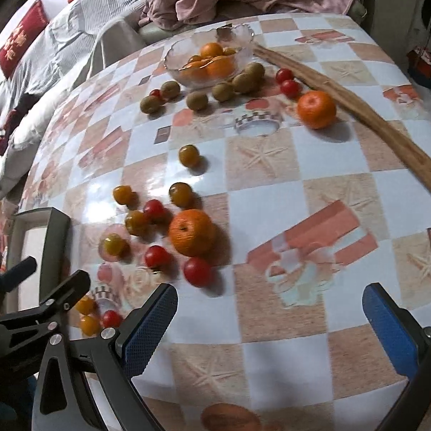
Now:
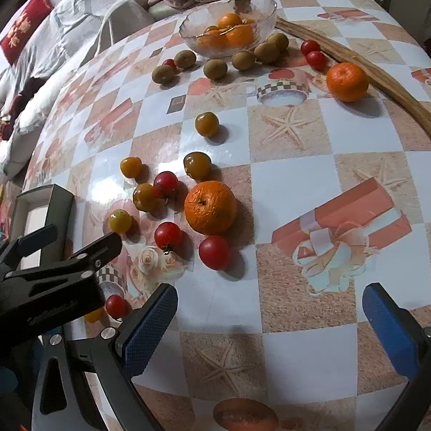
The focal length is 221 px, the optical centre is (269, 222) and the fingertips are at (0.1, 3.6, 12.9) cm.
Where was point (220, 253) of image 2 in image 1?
[202, 272]
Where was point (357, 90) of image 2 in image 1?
[325, 117]
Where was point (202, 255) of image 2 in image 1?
[186, 274]
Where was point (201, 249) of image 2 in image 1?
[185, 269]
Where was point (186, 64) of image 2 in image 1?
[171, 95]
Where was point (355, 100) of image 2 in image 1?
[325, 126]
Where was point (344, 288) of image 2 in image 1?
[314, 302]
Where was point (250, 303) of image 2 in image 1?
[229, 316]
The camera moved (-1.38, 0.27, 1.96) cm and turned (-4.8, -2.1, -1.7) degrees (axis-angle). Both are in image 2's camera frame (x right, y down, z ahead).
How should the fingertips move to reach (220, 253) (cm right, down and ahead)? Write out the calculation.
Same point in image 1: (202, 272)
Lens distortion: too large to triangulate
Estimated depth ≈ 13.8 cm
Right of the camera = (x − centre x) × depth ÷ focal length = (220 − 269) × 13.8 ÷ 221 = -3.1 cm
Down from the camera = (y − centre y) × depth ÷ focal length = (253 − 222) × 13.8 ÷ 221 = 1.9 cm
From the fingertips = (right, down, depth) − fingertips = (-3.1, 1.9, 13.8) − (0.1, 3.6, 12.9) = (-3.2, -1.7, 0.9) cm
Between the fingers? maybe
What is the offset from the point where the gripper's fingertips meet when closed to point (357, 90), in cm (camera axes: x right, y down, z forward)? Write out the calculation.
Same point in image 1: (325, 117)
Lens distortion: too large to triangulate
Estimated depth ≈ 15.1 cm
Right of the camera ≈ 7.5 cm
Down from the camera ≈ -11.2 cm
From the fingertips = (right, down, depth) − fingertips = (7.5, -11.2, 15.1) − (0.1, 3.6, 12.9) = (7.4, -14.8, 2.2) cm
Between the fingers? no
